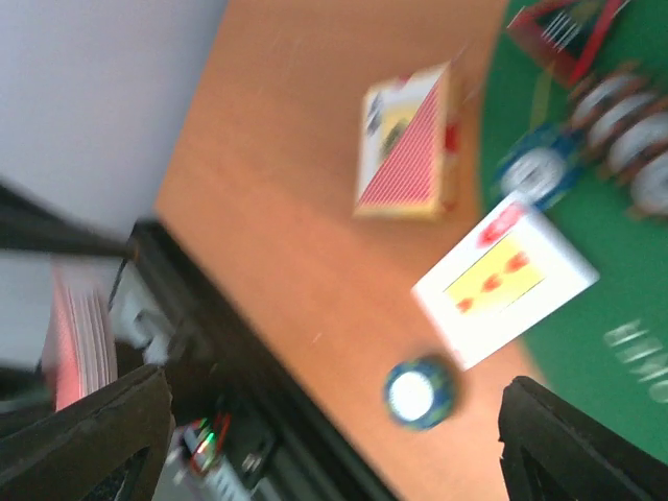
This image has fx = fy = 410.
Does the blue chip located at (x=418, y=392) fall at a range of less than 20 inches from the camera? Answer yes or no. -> yes
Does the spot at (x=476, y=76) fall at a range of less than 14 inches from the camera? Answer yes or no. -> yes
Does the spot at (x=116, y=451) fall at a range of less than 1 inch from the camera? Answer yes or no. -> no
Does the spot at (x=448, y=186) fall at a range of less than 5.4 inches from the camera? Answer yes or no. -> no
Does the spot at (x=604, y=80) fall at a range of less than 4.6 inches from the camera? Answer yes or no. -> no
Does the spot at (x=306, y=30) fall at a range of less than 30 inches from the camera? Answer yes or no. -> yes
